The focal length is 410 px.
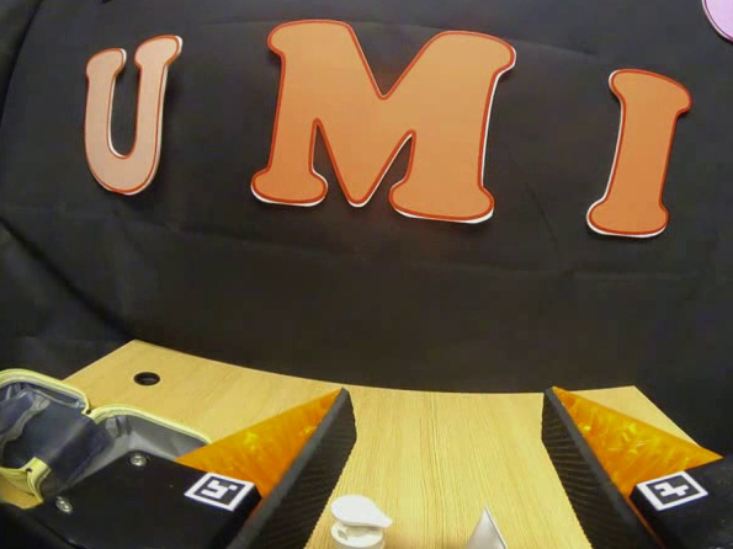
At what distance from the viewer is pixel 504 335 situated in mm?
628

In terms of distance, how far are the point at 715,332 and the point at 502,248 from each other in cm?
53.5

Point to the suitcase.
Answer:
(46, 427)

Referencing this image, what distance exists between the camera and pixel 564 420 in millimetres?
114

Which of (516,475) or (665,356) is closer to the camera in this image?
(516,475)

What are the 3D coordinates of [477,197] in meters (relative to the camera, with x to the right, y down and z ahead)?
(0.156, -0.123, 0.533)

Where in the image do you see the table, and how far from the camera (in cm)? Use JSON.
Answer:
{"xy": [440, 433], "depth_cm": 58.8}

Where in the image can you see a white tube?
[479,548]

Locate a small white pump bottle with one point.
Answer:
(360, 534)

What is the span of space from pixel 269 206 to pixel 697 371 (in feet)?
3.016

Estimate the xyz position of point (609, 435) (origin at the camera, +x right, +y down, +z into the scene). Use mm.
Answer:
(72, 61, 98)

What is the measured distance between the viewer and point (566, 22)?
41.3cm

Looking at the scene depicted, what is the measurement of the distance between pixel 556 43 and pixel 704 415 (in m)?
0.971

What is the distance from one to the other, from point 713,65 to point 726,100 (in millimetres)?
76

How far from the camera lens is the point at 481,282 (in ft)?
1.940

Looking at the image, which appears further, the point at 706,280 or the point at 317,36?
the point at 706,280

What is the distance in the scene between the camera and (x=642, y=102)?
0.440 metres

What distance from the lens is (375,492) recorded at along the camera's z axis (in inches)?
18.08

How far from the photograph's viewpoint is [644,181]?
48.8 centimetres

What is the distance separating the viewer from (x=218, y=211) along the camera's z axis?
0.601 meters
